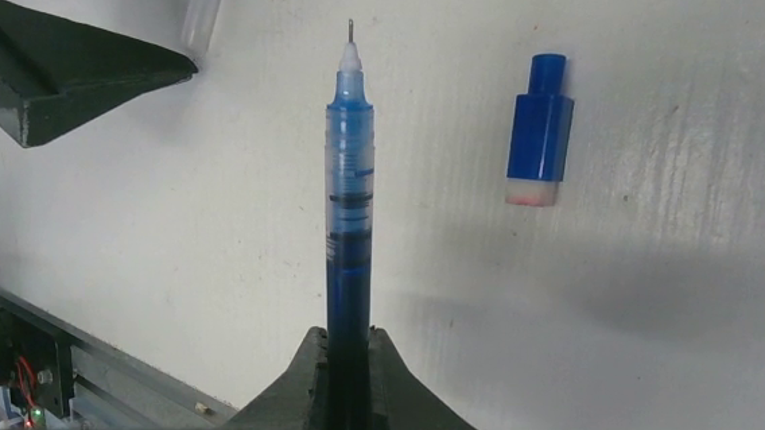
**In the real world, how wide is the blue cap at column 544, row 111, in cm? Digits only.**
1.5

